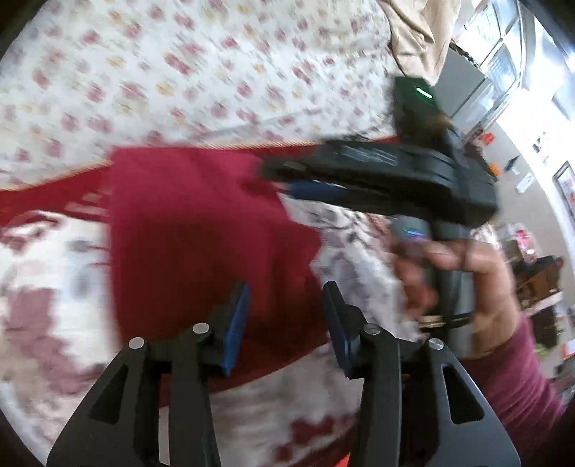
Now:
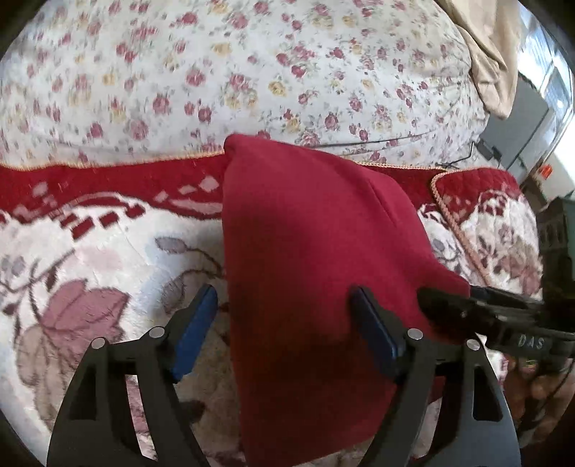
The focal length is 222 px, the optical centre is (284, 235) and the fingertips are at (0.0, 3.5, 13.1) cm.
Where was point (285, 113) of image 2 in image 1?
[172, 111]
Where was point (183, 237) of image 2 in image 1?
[89, 240]
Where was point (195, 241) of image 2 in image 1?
[101, 241]
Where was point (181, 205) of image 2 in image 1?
[88, 212]
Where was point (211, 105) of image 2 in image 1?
[108, 116]
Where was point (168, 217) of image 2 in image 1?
[78, 224]
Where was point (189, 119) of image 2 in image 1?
[92, 132]
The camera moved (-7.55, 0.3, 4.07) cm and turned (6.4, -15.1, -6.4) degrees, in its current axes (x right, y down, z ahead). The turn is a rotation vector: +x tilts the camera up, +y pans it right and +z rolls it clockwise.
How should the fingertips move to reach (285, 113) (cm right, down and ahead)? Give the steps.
Same point in image 1: (172, 111)
Lens distortion: too large to triangulate
Depth ≈ 29.0 cm
Right of the camera ≈ 0.1 cm
Down from the camera ≈ -18.0 cm
Offset = (right, down, depth) - fingertips = (0.1, -18.0, 29.0) - (0.0, 3.5, 13.1) = (0.1, -21.5, 15.9) cm
Between the fingers? no
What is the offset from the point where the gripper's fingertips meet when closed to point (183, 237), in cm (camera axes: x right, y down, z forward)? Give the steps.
Same point in image 1: (89, 240)
Lens distortion: too large to triangulate
Depth ≈ 17.8 cm
Right of the camera ≈ -8.7 cm
Down from the camera ≈ 0.2 cm
Offset = (right, down, depth) - fingertips = (-8.7, 0.2, 17.8) - (0.0, 3.5, 13.1) = (-8.7, -3.3, 4.7) cm
Between the fingers? no
